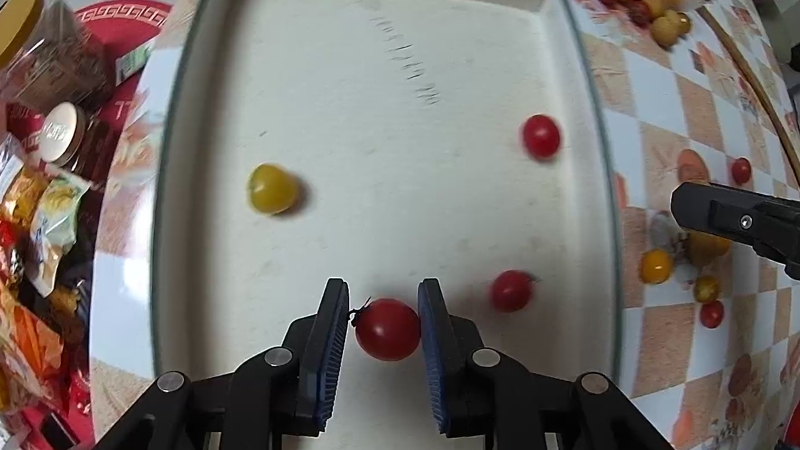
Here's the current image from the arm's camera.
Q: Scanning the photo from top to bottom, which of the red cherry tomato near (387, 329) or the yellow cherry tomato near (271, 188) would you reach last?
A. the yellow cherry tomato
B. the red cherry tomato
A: B
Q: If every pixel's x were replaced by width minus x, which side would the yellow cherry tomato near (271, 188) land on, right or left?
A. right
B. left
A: A
